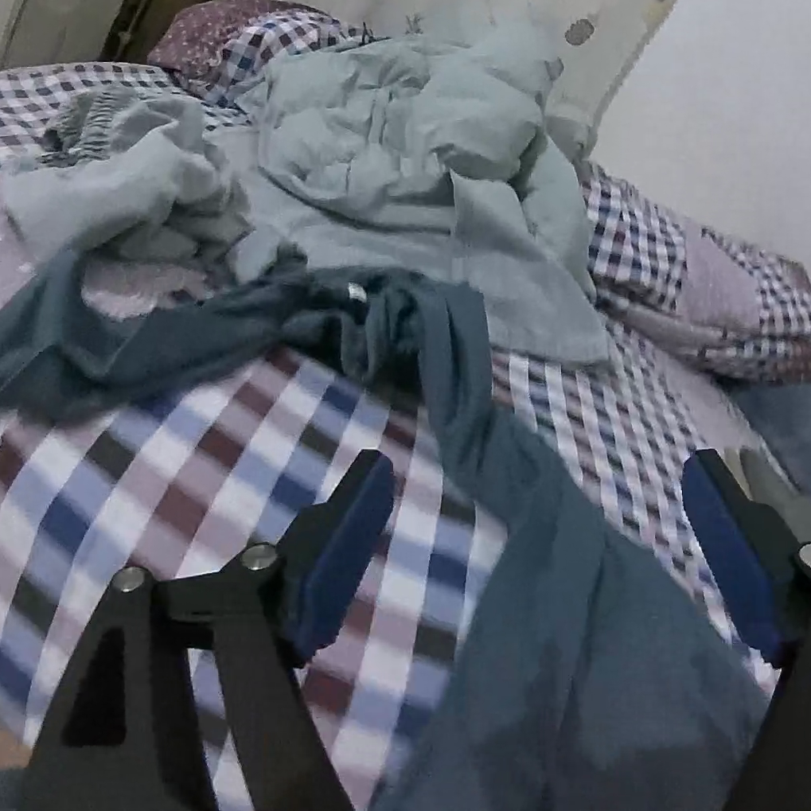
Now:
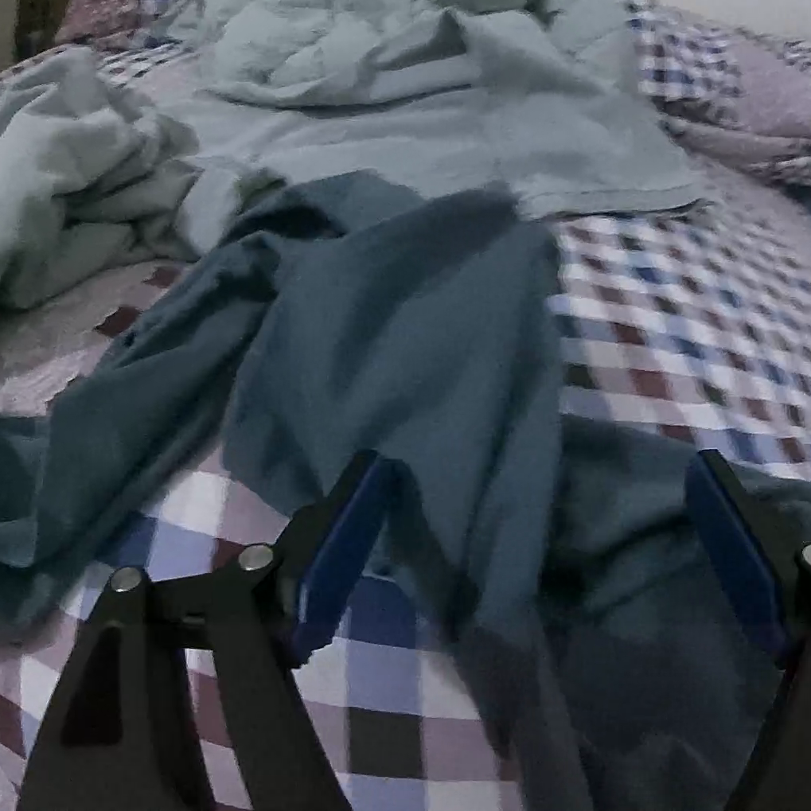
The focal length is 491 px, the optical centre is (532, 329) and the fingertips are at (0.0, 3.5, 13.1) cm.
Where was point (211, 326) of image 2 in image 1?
[248, 319]
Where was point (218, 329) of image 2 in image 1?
[254, 323]
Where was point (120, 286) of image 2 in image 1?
[184, 277]
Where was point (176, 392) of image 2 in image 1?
[221, 344]
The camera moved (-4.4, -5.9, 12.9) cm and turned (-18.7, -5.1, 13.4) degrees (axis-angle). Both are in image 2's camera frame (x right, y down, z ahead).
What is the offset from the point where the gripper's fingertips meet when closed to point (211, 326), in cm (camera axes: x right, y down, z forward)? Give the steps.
Same point in image 1: (248, 319)
Lens distortion: too large to triangulate
Estimated depth ≈ 16.9 cm
Right of the camera ≈ -13.1 cm
Down from the camera ≈ -0.1 cm
From the fingertips = (right, down, depth) − fingertips = (-13.1, -0.1, 16.9) − (0.0, 3.5, 13.1) = (-13.1, -3.6, 3.8) cm
Would closing now pinch that exact spot? no
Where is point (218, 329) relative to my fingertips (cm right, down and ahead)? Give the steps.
Same point in image 1: (254, 323)
Lens distortion: too large to triangulate
Estimated depth ≈ 17.2 cm
Right of the camera ≈ -12.9 cm
Down from the camera ≈ 0.0 cm
From the fingertips = (right, down, depth) − fingertips = (-12.9, 0.0, 17.2) − (0.0, 3.5, 13.1) = (-12.9, -3.5, 4.1) cm
Would closing now pinch that exact spot? no
